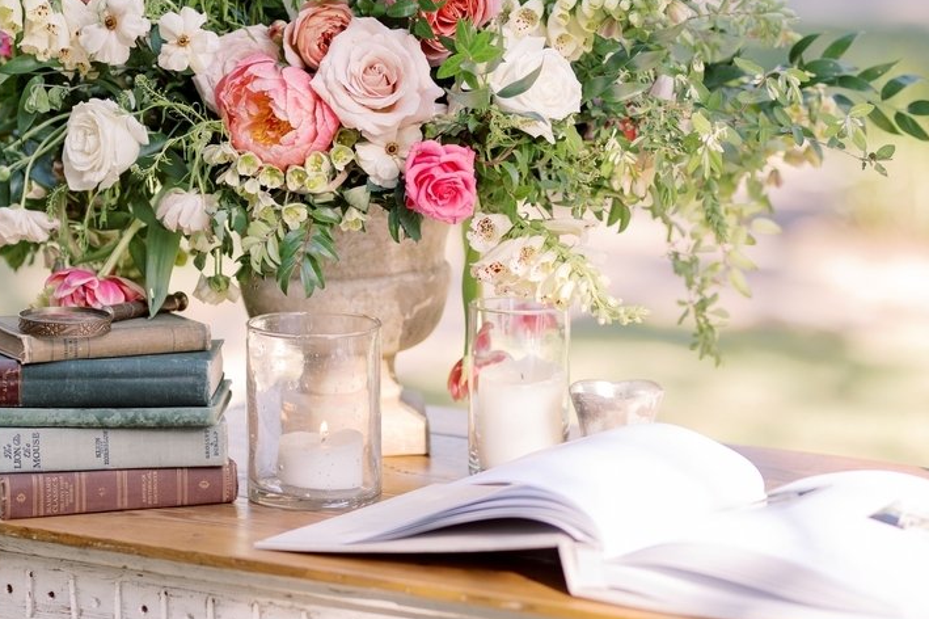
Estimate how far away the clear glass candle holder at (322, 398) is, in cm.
299.6
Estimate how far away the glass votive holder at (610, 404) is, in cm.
305.7
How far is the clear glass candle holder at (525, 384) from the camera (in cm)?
304.8
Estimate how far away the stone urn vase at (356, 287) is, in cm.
314.2
